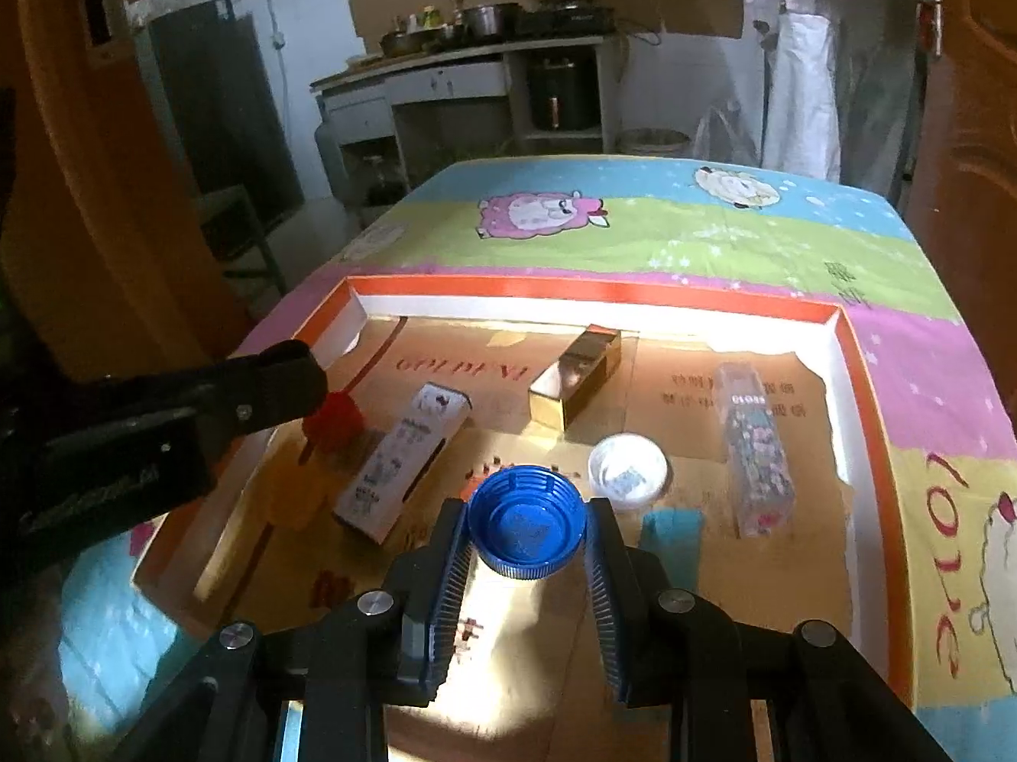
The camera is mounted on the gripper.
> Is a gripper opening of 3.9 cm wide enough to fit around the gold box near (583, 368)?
Yes
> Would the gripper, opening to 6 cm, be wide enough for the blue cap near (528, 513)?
Yes
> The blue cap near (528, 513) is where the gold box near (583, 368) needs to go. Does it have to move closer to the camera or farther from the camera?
Closer
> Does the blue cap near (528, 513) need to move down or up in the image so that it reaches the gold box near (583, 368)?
Up
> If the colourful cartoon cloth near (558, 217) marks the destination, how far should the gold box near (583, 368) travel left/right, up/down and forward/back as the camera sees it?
Left: 0.0 cm, then up: 13.8 cm, then forward: 17.1 cm
